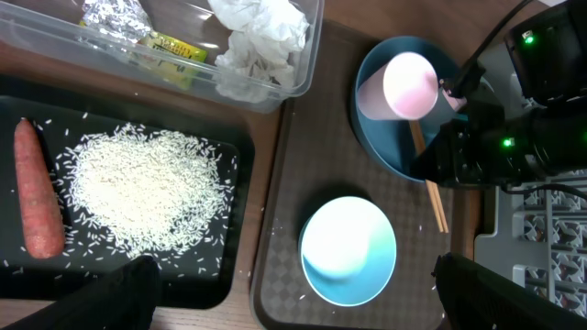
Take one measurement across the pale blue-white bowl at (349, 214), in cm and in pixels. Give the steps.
Physical size ≈ 11.4 cm
Opposite edges: (312, 216), (383, 286)
Apparent size = √((383 - 312)² + (286 - 216)²) = 100 px
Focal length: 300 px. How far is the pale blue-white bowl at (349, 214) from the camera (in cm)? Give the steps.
Depth = focal length × physical size / apparent size = 300 × 11.4 / 100 = 34.2 cm
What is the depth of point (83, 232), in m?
0.293
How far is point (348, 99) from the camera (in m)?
0.416
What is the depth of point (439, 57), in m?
0.430
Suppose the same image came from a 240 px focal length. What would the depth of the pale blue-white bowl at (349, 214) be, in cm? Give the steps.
Depth = focal length × physical size / apparent size = 240 × 11.4 / 100 = 27.4 cm
